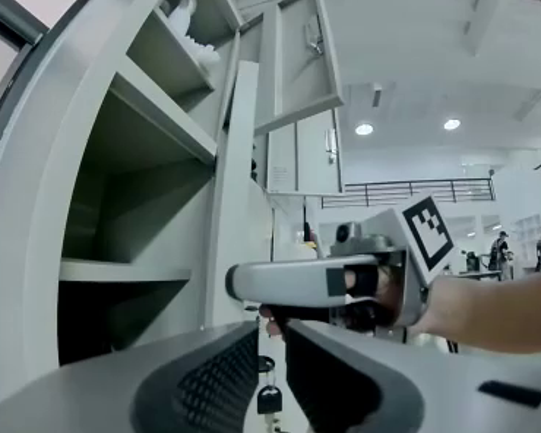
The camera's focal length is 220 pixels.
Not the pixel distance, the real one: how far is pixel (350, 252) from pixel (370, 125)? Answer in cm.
602 cm

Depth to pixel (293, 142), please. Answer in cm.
75 cm

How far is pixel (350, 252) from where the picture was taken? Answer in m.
0.20 m

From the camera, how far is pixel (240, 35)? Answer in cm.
52 cm

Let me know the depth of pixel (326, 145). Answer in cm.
75 cm

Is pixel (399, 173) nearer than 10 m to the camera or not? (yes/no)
yes

